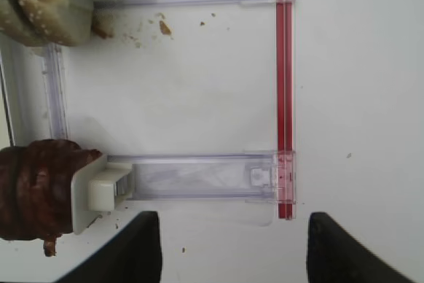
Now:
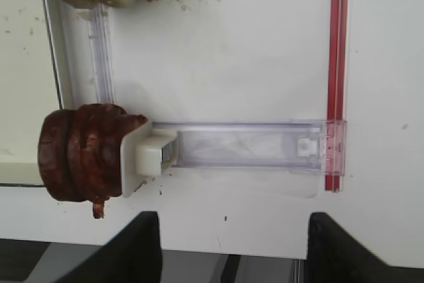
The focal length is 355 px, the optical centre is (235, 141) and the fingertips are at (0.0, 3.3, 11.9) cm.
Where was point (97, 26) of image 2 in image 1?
[51, 62]
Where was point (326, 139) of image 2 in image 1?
[277, 169]
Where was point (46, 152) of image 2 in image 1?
out of view
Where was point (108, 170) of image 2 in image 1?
[59, 207]
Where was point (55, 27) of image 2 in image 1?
[7, 62]
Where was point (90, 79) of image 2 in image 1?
[44, 113]
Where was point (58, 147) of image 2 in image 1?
[6, 186]
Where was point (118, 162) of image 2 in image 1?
[68, 198]
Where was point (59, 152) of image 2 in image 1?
[7, 190]
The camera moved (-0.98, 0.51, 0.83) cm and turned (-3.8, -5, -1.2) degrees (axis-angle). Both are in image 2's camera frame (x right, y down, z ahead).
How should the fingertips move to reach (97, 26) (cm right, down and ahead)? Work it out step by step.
Match in image 1: (51, 62)
Lens distortion: small
With the camera's turn undone = (51, 62) rotated by (3.8, 5, 1.2) degrees = (88, 37)
Parallax in y = 37 − 26 = 11 px
Pixels from centre = 37 − 141 = -104 px
Depth = (focal length × move down − pixels from centre × move ahead) ÷ parallax = (355 × 0.51 − (-104) × 0.83) ÷ 11 = (181.05 − (-86.32)) ÷ 11 = 267.37 ÷ 11 = 24.3 cm
Right of the camera ≈ -9.3 cm
Down from the camera ≈ -7.8 cm
From the fingertips = (right, down, depth) − fingertips = (-9.3, -7.8, 24.3) − (0.0, 3.3, 11.9) = (-9.3, -11.1, 12.4) cm
Between the fingers? no
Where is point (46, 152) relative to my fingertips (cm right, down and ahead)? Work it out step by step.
Match in image 1: out of view, so can't triangulate
Depth ≈ 20.5 cm
Right of the camera = (x − centre x) × depth ÷ focal length = (46 − 235) × 20.5 ÷ 355 = -10.9 cm
Down from the camera = (y − centre y) × depth ÷ focal length = (152 − 141) × 20.5 ÷ 355 = 0.6 cm
From the fingertips = (right, down, depth) − fingertips = (-10.9, 0.6, 20.5) − (0.0, 3.3, 11.9) = (-10.9, -2.7, 8.6) cm
Between the fingers? no
